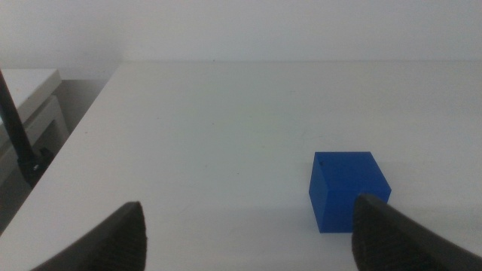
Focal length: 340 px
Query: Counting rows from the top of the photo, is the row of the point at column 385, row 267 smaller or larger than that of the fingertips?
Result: larger
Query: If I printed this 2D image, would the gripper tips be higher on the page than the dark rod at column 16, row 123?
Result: no
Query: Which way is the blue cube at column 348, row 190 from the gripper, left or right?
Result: right
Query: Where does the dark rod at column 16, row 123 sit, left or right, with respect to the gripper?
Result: left
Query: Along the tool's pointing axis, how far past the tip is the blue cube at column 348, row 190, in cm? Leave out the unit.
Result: 13.3
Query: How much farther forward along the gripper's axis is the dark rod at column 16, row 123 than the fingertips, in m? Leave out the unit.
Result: 0.301
